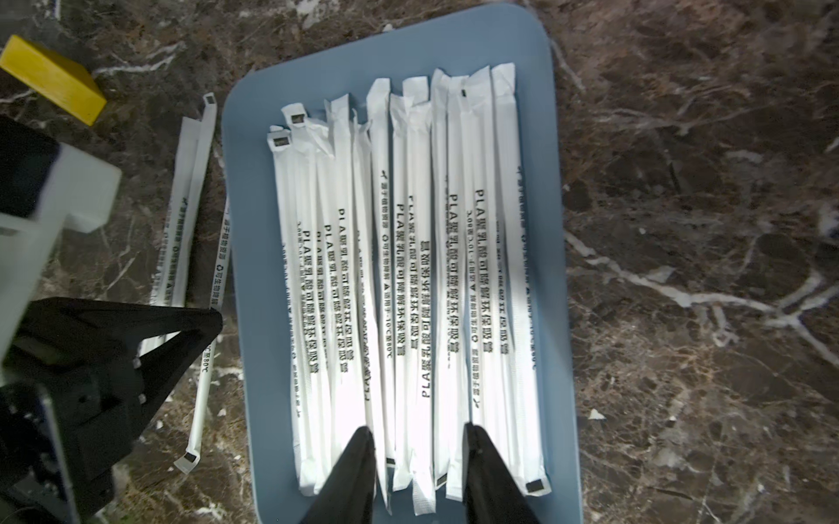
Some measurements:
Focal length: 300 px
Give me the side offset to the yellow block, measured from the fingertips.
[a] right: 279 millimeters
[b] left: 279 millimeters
[b] left: 279 millimeters
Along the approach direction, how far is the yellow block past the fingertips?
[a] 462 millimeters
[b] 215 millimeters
[b] 215 millimeters
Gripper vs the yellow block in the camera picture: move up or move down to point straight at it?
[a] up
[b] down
[a] up
